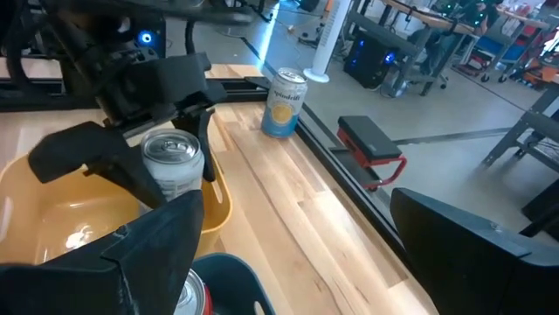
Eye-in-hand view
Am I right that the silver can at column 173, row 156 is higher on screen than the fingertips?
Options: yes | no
yes
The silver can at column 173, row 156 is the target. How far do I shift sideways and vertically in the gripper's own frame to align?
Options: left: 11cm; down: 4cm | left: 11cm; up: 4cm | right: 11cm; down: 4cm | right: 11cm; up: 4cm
left: 11cm; down: 4cm
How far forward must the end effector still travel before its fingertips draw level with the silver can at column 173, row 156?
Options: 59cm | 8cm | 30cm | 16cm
16cm
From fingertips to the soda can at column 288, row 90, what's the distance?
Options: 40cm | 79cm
40cm
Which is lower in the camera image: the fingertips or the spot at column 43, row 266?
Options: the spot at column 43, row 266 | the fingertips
the spot at column 43, row 266
